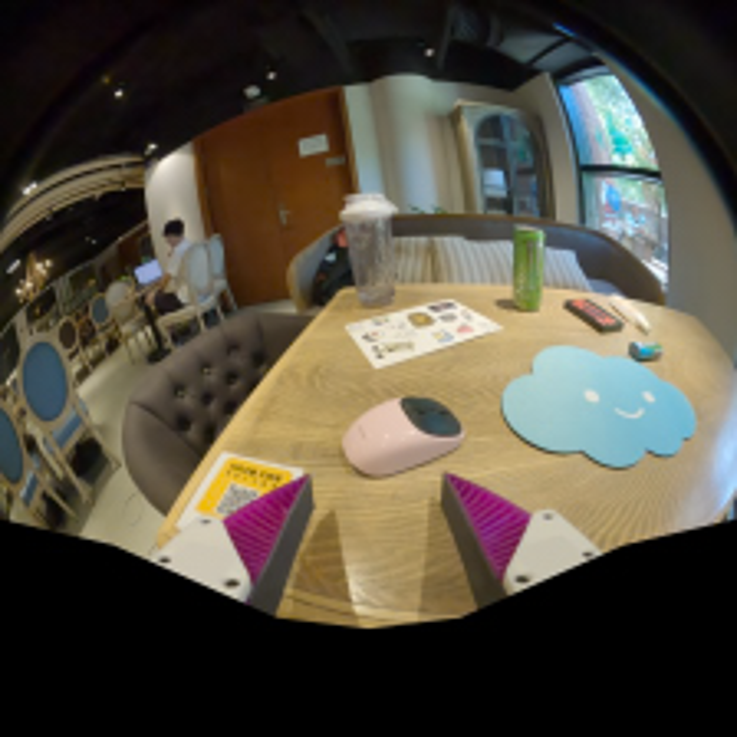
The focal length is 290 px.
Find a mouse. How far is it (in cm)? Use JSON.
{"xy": [396, 435], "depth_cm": 22.7}
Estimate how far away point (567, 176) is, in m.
1.545
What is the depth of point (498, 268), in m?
1.117
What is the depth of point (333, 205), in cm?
267.8
